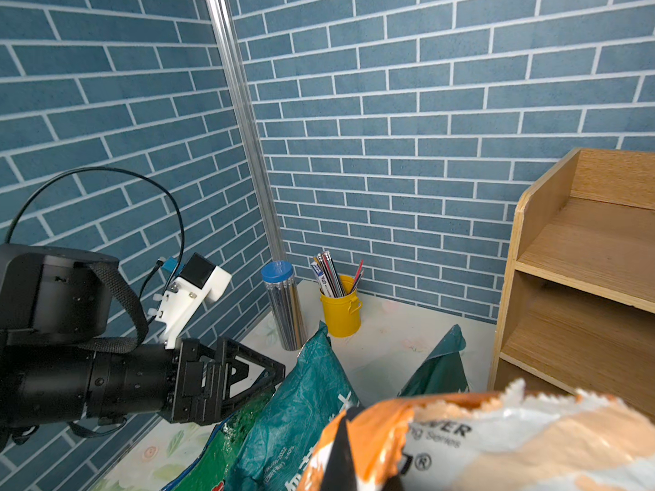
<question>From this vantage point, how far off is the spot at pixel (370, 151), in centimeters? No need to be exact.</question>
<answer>71 centimeters</answer>
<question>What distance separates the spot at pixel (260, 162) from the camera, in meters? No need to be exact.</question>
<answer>0.87 meters</answer>
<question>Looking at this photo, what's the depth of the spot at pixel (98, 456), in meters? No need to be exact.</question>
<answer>0.61 meters</answer>
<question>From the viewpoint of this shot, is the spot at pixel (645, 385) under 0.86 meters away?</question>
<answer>Yes</answer>
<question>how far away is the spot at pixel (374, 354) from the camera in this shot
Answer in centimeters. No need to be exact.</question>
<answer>72 centimeters</answer>
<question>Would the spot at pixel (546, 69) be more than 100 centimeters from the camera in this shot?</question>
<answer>No</answer>
